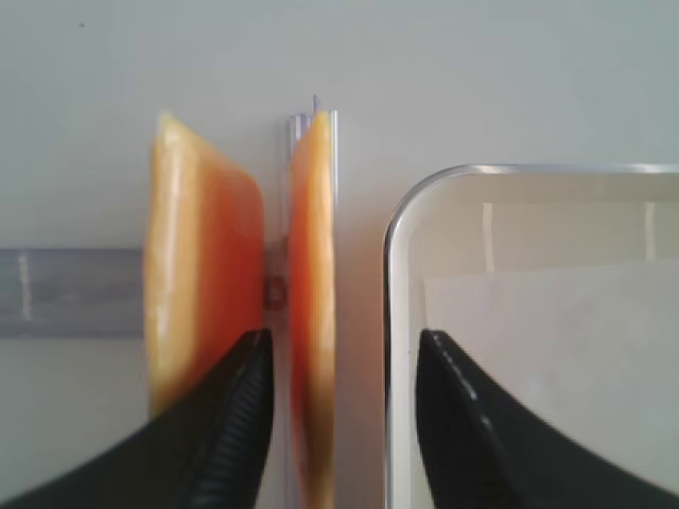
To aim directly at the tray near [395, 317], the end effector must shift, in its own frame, down.
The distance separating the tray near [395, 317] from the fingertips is 6.9 centimetres.
